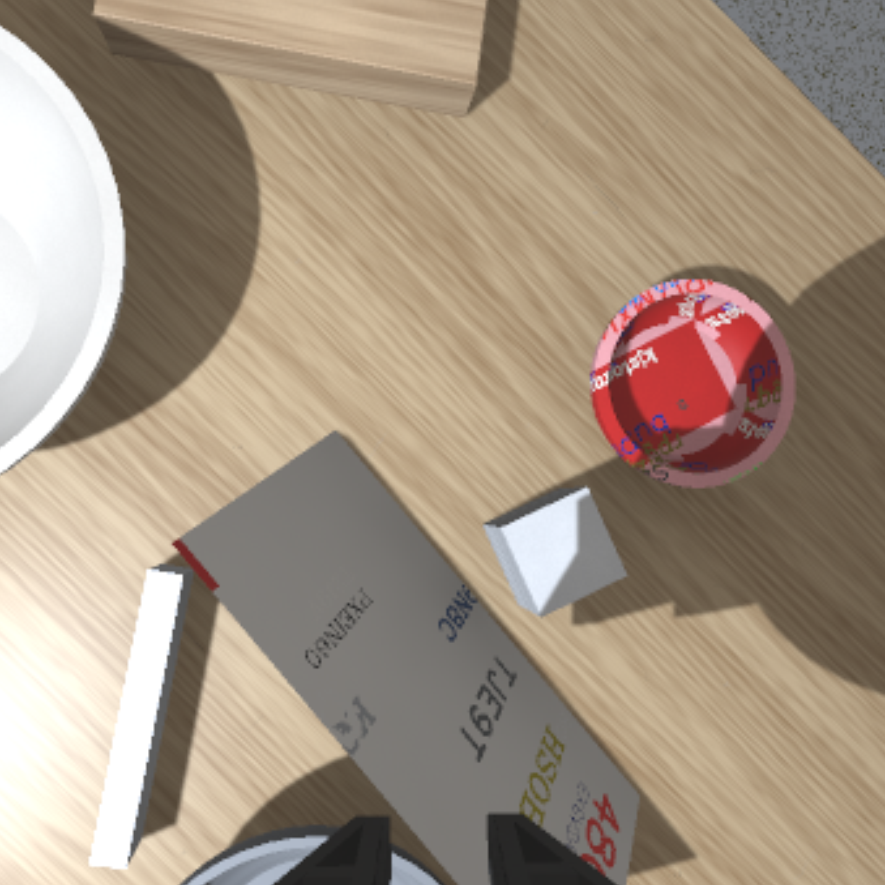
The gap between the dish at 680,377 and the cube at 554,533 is 0.6 inches.
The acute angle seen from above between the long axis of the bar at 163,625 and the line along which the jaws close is 79°.
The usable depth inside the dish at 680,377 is 0.5 inches.
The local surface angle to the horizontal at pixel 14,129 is 55°.
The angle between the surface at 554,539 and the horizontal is 0°.
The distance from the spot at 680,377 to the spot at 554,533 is 2.4 inches.
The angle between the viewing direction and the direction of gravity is 9°.
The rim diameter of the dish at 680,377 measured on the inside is 1.8 inches.
